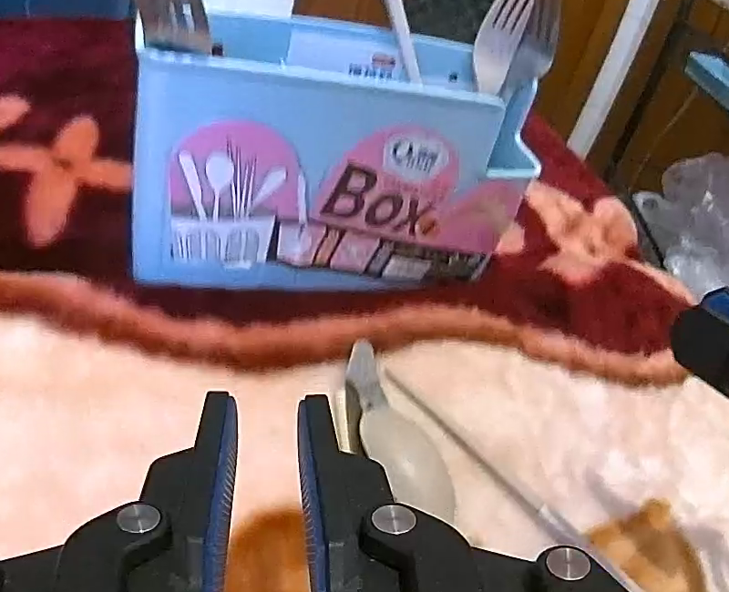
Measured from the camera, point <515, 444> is 23.0cm away.
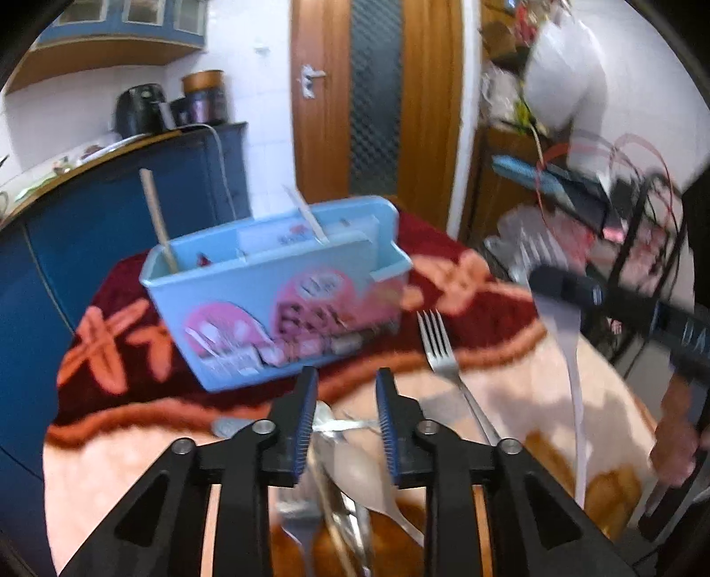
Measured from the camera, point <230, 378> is 19.4cm away.
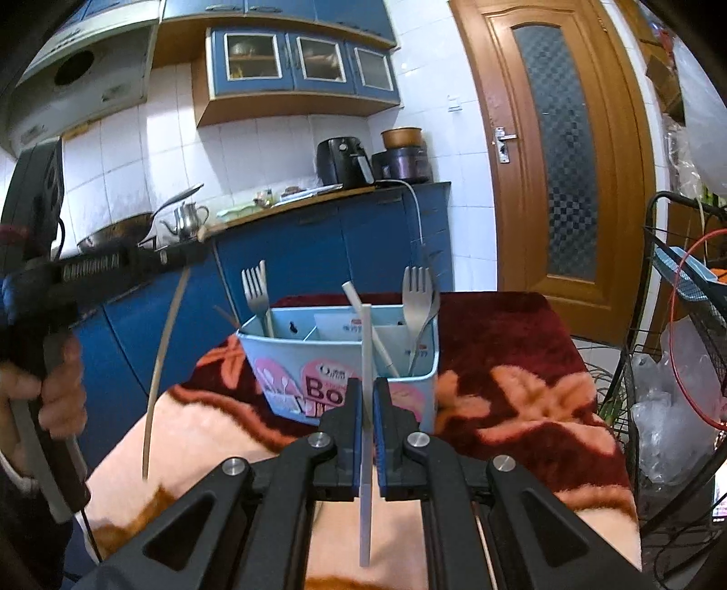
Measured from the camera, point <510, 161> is 101.0cm away.
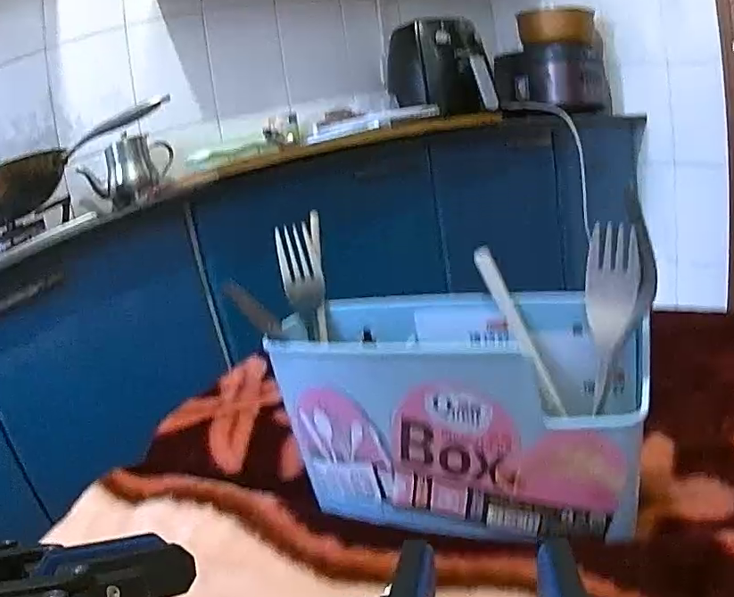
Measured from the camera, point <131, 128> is 116.8cm away.
